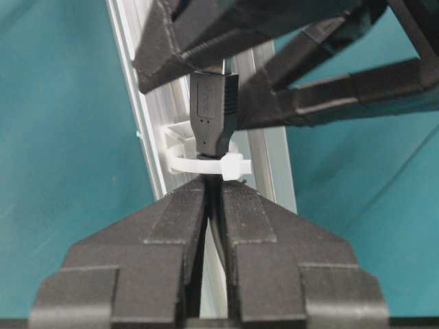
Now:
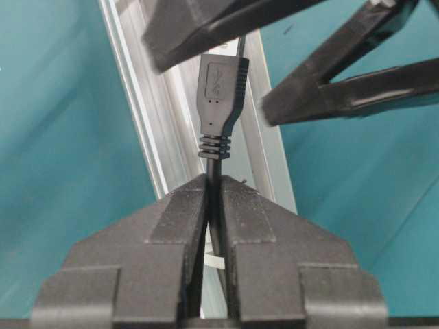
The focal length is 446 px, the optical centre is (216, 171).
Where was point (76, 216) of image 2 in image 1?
[44, 130]
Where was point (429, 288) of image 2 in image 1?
[419, 244]
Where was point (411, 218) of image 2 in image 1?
[407, 168]
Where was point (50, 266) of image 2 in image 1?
[14, 182]
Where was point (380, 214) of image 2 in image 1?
[374, 160]
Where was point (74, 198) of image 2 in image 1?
[43, 109]
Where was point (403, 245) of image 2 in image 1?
[396, 196]
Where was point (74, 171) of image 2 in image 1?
[44, 79]
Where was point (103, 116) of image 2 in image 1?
[78, 20]
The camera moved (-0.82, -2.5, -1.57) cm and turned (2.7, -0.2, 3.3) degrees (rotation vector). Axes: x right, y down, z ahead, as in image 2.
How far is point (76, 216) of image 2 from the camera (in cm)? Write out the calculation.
In image 1: (44, 130)
Lens distortion: small
With the camera's turn undone = (44, 130) rotated by (-2.7, 0.2, -3.3) degrees = (45, 161)
Disparity in y = 161 - 216 = -55 px
Pixels from centre = 161 - 171 = -10 px
Depth = (focal length * move down - pixels from centre * move ahead) / disparity = (446 * (-2.5) - (-10) * (-1.57)) / (-55) = (-1115 - 15.7) / (-55) = -1130.7 / (-55) = 20.6 cm
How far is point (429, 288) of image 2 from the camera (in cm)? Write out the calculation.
In image 1: (419, 244)
Lens distortion: small
With the camera's turn undone = (419, 244) rotated by (-2.7, 0.2, -3.3) degrees = (427, 254)
Disparity in y = 254 - 288 = -34 px
Pixels from centre = 254 - 171 = 83 px
Depth = (focal length * move down - pixels from centre * move ahead) / disparity = (446 * (-2.5) - 83 * (-1.57)) / (-34) = (-1115 - (-130.31)) / (-34) = -984.69 / (-34) = 29.0 cm
